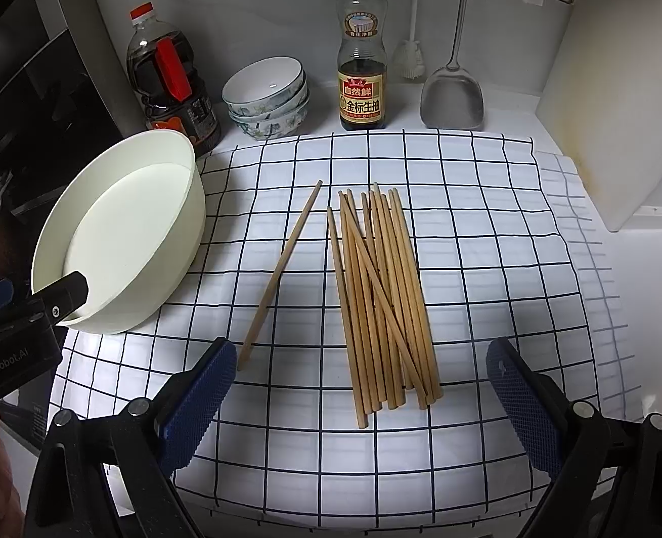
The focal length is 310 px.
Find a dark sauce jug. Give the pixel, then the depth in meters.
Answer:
(173, 84), 0.324 meters

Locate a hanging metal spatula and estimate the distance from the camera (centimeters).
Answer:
[453, 94], 35.1 centimeters

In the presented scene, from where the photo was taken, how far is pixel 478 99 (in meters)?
0.356

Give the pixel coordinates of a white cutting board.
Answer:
[649, 68]

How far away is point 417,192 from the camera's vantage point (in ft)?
1.161

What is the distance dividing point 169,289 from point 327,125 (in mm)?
318

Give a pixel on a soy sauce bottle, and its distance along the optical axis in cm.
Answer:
(363,63), 32.7 cm

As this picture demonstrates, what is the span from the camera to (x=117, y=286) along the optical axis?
31.2cm

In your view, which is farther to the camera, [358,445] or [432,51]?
[432,51]

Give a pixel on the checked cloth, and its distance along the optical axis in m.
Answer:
(486, 271), 0.297 m

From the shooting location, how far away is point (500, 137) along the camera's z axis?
0.354 meters

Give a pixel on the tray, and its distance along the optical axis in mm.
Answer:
[122, 230], 353 mm

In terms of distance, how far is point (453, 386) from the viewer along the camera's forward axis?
249 millimetres

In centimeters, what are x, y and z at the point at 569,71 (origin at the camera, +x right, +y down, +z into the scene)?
(35.4, -30.4, 29.7)

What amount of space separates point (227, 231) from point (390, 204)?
19.5cm

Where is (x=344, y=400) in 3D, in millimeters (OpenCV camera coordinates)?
(10, 114, 256)

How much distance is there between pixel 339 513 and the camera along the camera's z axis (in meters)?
0.201

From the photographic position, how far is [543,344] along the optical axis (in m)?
0.251

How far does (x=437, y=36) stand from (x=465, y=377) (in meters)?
0.449

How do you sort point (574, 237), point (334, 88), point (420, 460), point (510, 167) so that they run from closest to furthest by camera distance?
point (420, 460) → point (574, 237) → point (510, 167) → point (334, 88)

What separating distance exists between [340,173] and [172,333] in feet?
0.893

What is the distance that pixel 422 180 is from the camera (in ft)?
1.187

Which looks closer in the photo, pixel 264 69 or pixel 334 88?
pixel 264 69
